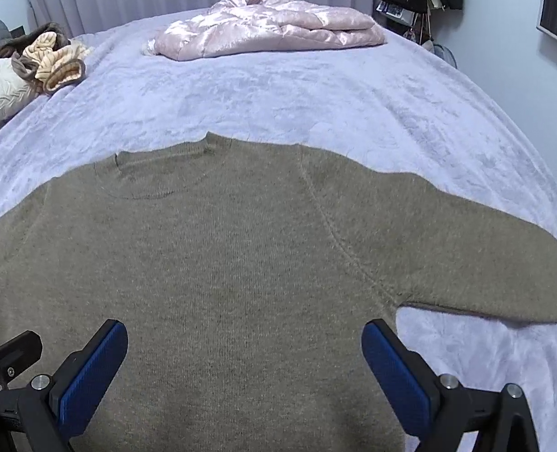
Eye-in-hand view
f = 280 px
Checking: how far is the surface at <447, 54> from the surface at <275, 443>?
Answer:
205.1 cm
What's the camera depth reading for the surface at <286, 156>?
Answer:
Roughly 29.7 cm.
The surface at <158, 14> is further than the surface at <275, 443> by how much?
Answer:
108.5 cm behind.
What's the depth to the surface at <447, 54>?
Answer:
The surface at <447, 54> sits about 130.8 cm away.
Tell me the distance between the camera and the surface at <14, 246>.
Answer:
Depth: 21.7 cm.
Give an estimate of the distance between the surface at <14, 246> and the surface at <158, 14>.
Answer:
My estimate is 171.3 cm.
